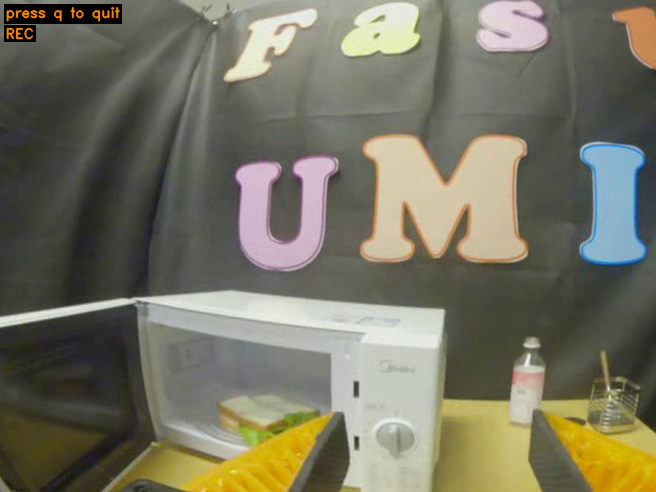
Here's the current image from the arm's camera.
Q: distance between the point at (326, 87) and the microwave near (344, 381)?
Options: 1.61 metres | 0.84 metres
0.84 metres
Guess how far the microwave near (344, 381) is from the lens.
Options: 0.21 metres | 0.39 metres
0.39 metres
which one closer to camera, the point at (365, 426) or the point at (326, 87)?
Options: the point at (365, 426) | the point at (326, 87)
the point at (365, 426)
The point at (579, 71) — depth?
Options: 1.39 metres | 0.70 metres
0.70 metres
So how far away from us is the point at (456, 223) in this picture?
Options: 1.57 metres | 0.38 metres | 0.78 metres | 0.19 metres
0.78 metres
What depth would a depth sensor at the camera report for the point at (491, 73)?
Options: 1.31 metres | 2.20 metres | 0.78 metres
0.78 metres
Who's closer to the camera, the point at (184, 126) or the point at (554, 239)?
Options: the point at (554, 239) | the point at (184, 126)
the point at (554, 239)
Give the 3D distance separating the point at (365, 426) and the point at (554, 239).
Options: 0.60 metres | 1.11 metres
0.60 metres
